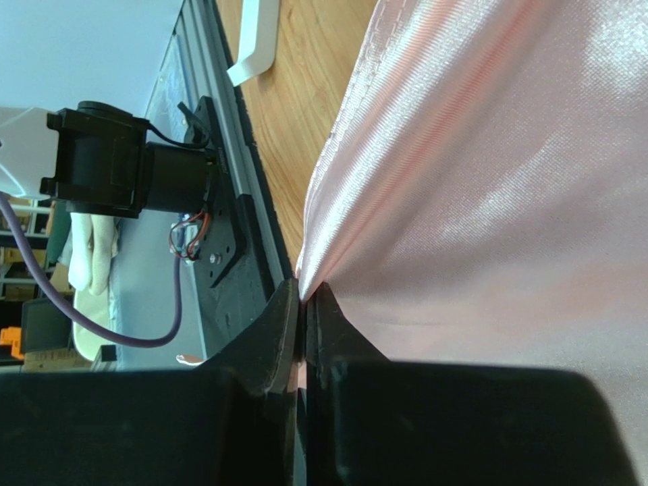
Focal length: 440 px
The spot at pixel (185, 231) or the spot at pixel (299, 221): which one is farther away from the camera?
A. the spot at pixel (185, 231)
B. the spot at pixel (299, 221)
A
How far does the spot at pixel (341, 243) lie from the point of view of this shot?
A. 147 mm
B. 309 mm
C. 649 mm
A
Work out how far the spot at pixel (233, 177) is from the spot at pixel (299, 221).
A. 116 mm
B. 222 mm
A
Kindly provide the distance between the spot at pixel (185, 231) and the spot at pixel (597, 354).
A. 180 mm
B. 87 mm
C. 773 mm
D. 373 mm
D
